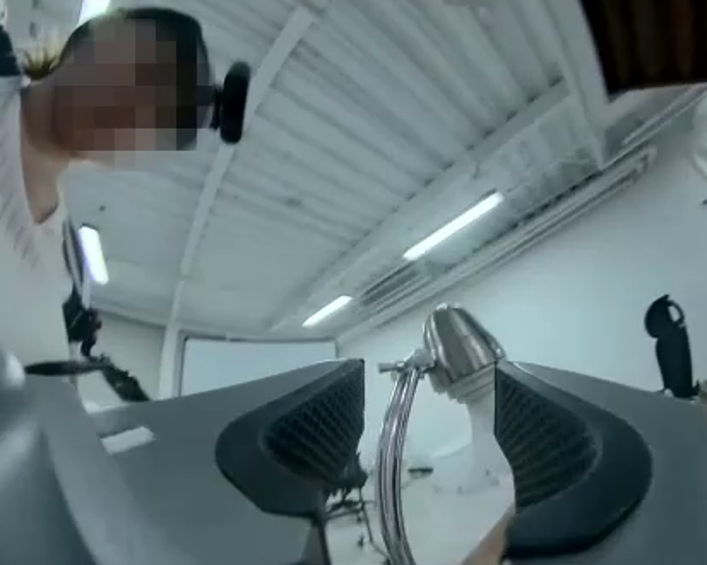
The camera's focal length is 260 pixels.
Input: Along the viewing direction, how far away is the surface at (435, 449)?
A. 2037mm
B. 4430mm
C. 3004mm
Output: C
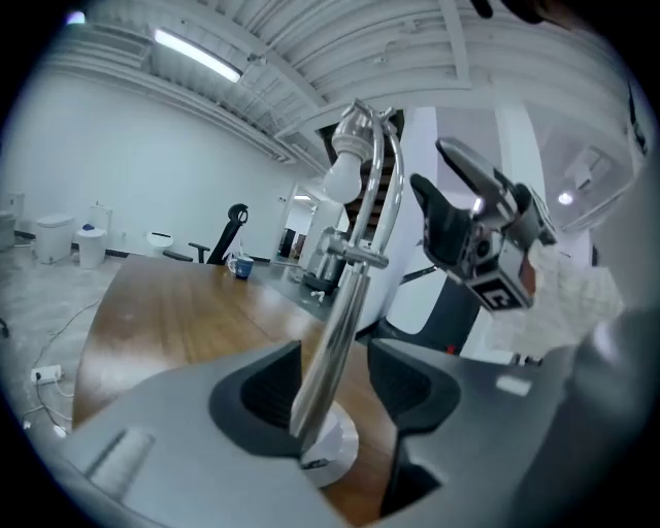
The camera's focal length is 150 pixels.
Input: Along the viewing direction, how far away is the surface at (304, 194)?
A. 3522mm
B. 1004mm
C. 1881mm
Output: A
